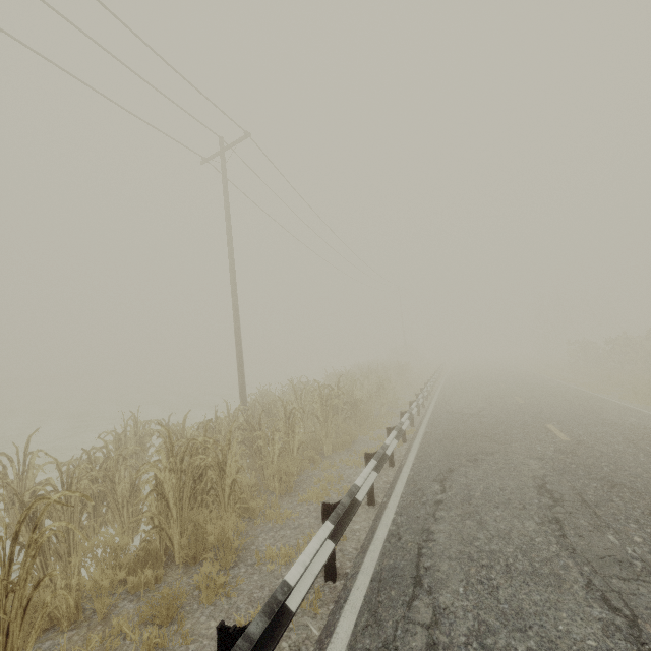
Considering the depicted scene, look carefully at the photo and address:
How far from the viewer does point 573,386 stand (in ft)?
61.7

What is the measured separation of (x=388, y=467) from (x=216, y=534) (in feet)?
14.8

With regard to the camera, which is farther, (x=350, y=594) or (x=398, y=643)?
(x=350, y=594)

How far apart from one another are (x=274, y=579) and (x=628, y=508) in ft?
17.0

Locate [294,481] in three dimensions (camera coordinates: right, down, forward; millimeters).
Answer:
(-689, 3466, 7227)

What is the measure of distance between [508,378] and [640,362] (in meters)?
8.51

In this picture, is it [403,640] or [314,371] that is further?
[314,371]

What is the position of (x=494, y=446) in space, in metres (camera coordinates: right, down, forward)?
(4.24, 3.02, 8.15)

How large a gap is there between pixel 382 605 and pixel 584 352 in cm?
3245

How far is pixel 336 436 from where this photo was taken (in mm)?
10688

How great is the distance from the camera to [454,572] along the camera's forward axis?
147 inches

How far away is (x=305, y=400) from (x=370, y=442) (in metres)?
2.37

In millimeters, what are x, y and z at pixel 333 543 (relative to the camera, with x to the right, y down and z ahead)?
(81, 2316, 3455)

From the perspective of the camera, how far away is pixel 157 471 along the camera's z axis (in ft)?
14.7

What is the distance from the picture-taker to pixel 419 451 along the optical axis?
8.36 meters

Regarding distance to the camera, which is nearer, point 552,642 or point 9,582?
point 9,582

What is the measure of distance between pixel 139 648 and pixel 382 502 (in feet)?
12.7

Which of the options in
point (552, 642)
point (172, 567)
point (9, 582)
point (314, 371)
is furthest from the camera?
point (314, 371)

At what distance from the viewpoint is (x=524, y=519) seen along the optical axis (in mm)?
4699

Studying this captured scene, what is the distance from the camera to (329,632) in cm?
314

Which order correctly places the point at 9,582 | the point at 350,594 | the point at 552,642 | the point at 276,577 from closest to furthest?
the point at 9,582 < the point at 552,642 < the point at 350,594 < the point at 276,577

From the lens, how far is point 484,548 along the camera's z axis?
4.11 m
